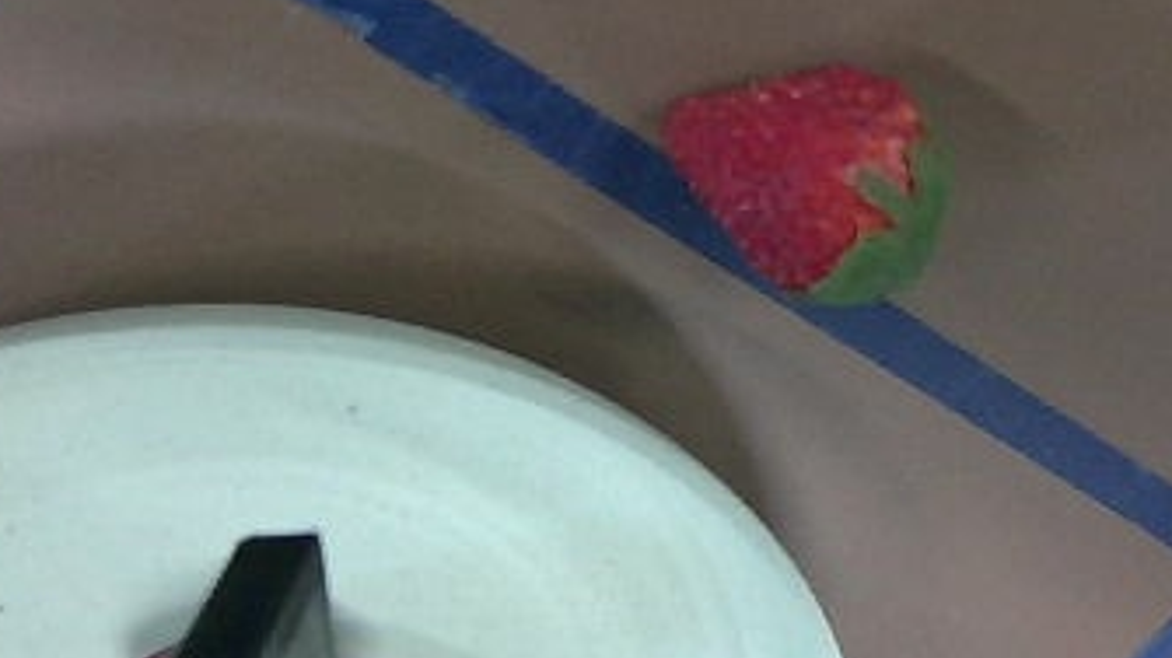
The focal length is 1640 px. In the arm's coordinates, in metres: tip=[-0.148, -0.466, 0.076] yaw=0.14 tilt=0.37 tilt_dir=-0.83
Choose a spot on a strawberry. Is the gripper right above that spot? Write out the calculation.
Strawberry: pixel (809, 162)
Where the gripper would land: (689, 198)
Offset right in the image ≈ 0.013 m
Offset up in the image ≈ 0.009 m
Image right, in the arm's axes = (cos(yaw), sin(yaw)) = (cos(0.14), sin(0.14)) = (0.990, 0.140)
Image up, in the arm's axes = (-sin(yaw), cos(yaw)) = (-0.140, 0.990)
Move = offset right * image right + offset up * image up = 0.013 * (0.990, 0.140) + 0.009 * (-0.140, 0.990) = (0.012, 0.011) m
New position = tip + move = (-0.148, -0.466) + (0.012, 0.011) = (-0.136, -0.455) m
Length of the move = sqrt(0.012^2 + 0.011^2) = 0.016 m
Lined up (within 0.02 m)? 0.016 < 0.02, so yes
